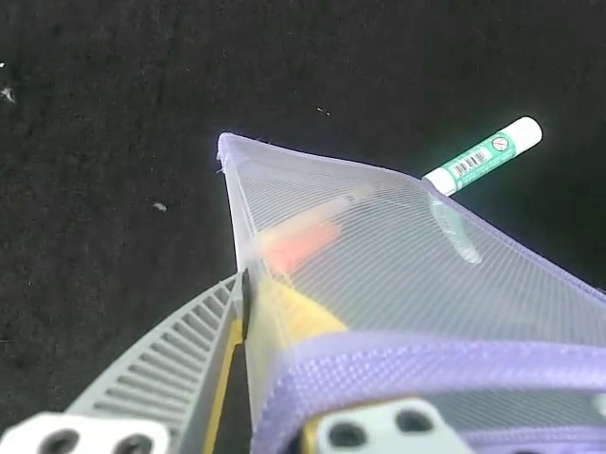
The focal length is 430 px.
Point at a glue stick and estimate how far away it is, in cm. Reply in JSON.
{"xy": [484, 153], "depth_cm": 29.2}
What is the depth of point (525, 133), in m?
0.29
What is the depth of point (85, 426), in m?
0.07
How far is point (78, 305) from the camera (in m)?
0.28
